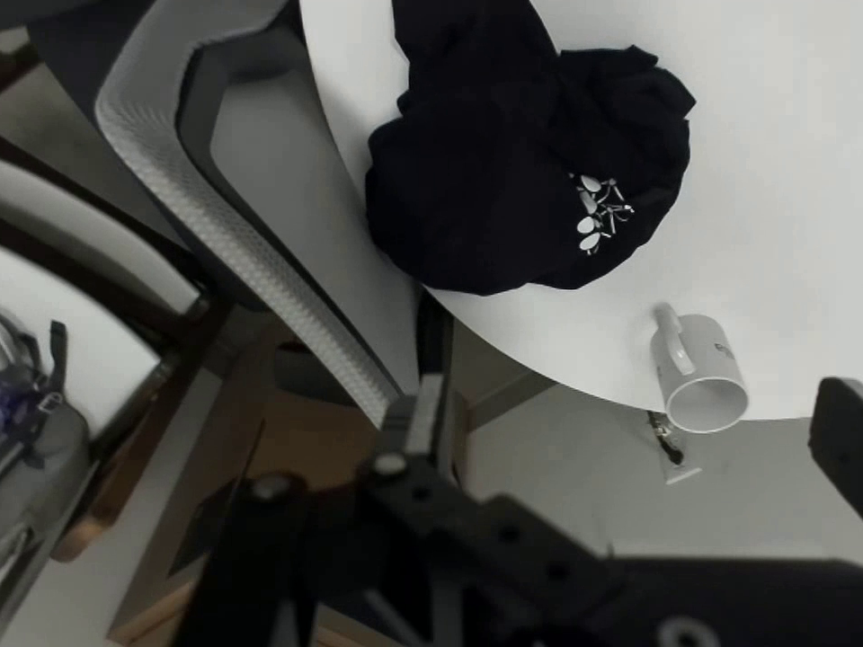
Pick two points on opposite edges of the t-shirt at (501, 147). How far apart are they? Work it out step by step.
True size: about 25.7 cm
Edges: (370, 137), (689, 162)
Size in pixels = sqrt((689 - 370)^2 + (162 - 137)^2) = 320 px
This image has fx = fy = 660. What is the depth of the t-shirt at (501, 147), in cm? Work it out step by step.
Distance = focal length * true size / size in pixels = 660 * 25.7 / 320 = 53.0 cm
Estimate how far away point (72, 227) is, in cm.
103.9
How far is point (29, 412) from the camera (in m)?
1.070
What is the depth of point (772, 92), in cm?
56.4
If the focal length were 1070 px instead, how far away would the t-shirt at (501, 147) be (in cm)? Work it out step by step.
Distance = focal length * true size / size in pixels = 1070 * 25.7 / 320 = 85.9 cm
